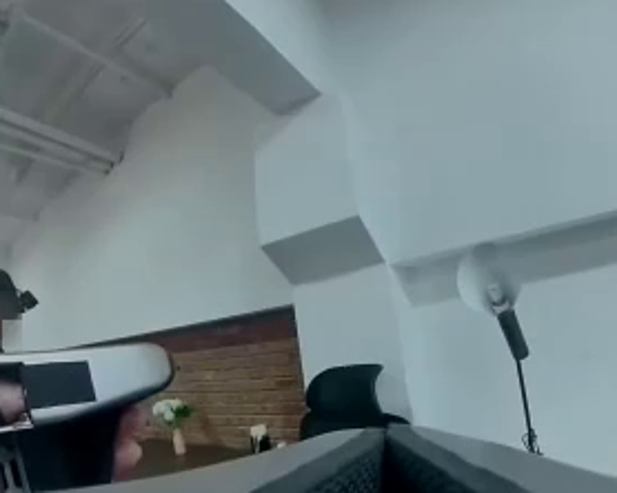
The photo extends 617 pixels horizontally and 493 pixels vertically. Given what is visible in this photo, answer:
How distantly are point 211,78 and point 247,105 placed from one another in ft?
1.73

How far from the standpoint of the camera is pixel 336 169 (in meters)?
1.10

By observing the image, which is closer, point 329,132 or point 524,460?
point 524,460

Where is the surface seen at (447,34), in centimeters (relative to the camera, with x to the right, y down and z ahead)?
(51.1, -86.2, 114.3)

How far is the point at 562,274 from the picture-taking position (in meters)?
0.90

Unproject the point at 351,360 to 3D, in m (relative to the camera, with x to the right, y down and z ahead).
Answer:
(0.138, 0.392, 1.111)

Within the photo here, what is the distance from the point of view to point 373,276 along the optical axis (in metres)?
1.12

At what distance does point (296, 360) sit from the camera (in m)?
1.48

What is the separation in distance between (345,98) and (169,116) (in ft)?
5.38

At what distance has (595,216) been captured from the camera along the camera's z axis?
76.2cm

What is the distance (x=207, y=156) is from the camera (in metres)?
1.94

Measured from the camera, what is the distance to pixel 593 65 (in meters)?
0.80

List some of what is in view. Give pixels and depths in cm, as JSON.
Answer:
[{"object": "lamp", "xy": [489, 296], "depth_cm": 65.8}]

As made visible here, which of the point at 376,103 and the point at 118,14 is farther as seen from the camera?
the point at 118,14

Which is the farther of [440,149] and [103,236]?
[103,236]

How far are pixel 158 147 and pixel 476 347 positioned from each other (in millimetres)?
2338

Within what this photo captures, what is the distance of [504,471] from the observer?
6.6cm

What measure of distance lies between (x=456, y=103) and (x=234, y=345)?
1.52 metres
